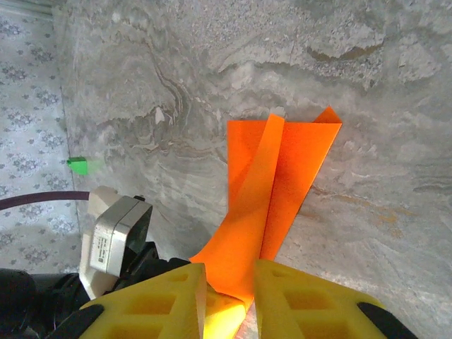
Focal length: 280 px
How far past the fingertips, in the pointing direction, is the paper located at (272, 191)?
Around 8.2 centimeters.

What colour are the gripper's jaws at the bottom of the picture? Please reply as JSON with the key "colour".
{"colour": "yellow"}

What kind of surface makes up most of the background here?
A grey, marble-patterned surface

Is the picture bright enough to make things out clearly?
Yes, the scene is lit well enough to see the main things clearly.

